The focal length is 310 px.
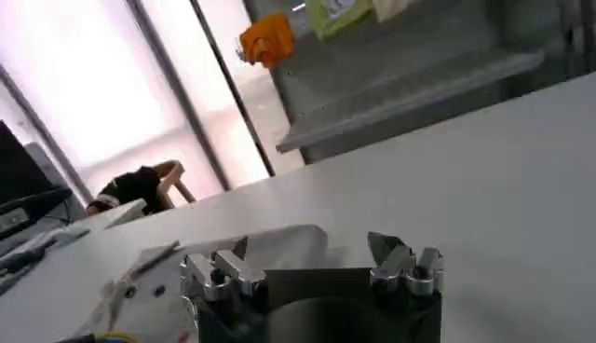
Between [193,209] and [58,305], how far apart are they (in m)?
0.278

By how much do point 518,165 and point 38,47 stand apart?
105.37 inches

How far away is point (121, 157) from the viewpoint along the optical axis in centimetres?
221.5

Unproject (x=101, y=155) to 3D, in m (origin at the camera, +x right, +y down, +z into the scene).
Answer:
(-1.463, -0.162, 2.241)

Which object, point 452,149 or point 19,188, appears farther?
point 19,188

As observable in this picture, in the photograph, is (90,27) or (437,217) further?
(90,27)

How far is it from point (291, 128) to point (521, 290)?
48.46 inches

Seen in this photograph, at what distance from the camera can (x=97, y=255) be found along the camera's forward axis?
0.662 meters

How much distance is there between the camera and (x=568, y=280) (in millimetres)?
197

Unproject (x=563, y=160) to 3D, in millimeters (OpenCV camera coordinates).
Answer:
(266, -17, 309)

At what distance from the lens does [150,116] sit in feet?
6.627

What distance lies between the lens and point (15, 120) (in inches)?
86.78

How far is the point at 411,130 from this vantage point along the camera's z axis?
138.9 cm

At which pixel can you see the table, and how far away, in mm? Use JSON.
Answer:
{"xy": [503, 187], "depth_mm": 310}

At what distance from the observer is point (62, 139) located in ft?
7.393

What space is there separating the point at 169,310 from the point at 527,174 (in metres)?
0.410

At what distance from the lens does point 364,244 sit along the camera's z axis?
32.0 centimetres

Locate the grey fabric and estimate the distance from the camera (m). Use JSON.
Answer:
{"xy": [285, 250], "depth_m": 0.358}

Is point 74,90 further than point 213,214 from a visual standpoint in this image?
Yes
